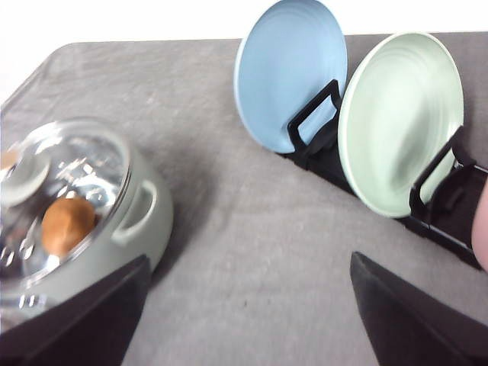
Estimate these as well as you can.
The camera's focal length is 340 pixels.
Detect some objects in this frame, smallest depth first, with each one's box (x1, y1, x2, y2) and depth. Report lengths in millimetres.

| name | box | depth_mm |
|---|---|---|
| light green plate | [338, 33, 464, 217] | 410 |
| black dish rack | [279, 79, 488, 269] | 411 |
| orange round food | [42, 197, 95, 256] | 433 |
| blue plate | [234, 0, 347, 153] | 478 |

